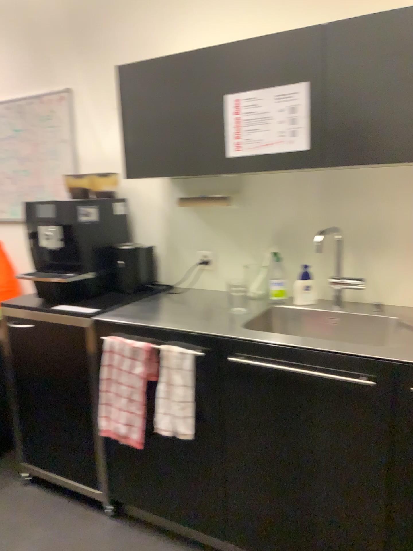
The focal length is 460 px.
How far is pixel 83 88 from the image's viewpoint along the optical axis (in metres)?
2.40

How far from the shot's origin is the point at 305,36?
1.50 m

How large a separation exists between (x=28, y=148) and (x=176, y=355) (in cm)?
173

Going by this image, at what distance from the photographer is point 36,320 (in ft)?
6.39

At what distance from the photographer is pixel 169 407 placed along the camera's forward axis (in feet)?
5.31

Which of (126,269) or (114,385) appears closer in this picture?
(114,385)

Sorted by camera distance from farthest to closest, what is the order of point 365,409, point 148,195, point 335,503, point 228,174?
point 148,195 > point 228,174 > point 335,503 > point 365,409

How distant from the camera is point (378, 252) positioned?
183 centimetres

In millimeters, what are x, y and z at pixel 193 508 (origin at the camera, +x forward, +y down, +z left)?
(1732, 895, 45)

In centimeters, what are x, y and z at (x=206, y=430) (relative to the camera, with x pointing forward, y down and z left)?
(162, 56, 0)

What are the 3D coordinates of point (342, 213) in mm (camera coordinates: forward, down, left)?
(1871, -228, -553)

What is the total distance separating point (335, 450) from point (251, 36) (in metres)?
1.58

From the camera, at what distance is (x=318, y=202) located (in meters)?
1.91

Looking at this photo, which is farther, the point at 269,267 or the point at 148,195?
the point at 148,195

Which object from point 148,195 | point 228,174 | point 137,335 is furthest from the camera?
point 148,195

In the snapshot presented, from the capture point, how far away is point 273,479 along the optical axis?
1.54 metres

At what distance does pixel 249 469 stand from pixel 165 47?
1803mm

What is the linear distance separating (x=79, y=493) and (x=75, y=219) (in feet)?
4.06

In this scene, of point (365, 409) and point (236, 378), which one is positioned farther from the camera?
point (236, 378)

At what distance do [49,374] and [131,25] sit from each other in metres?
1.64

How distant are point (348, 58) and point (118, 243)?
1228mm

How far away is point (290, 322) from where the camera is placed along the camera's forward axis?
1827 millimetres

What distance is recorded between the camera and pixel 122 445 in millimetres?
1880
